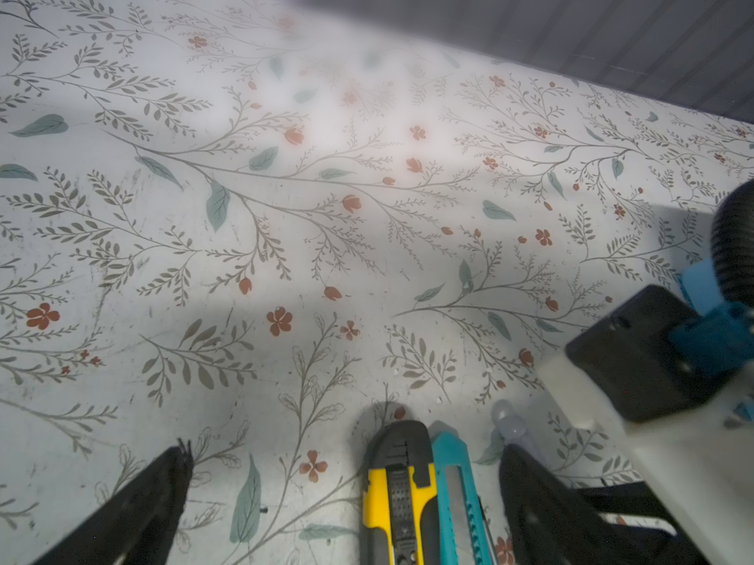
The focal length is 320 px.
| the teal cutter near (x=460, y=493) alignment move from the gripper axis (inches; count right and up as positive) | (2.7, -3.6) |
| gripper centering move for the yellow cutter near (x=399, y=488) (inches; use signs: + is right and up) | (1.2, -2.9) |
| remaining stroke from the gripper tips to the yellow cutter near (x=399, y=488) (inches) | 1.6 |
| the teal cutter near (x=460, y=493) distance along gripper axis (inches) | 1.9 |
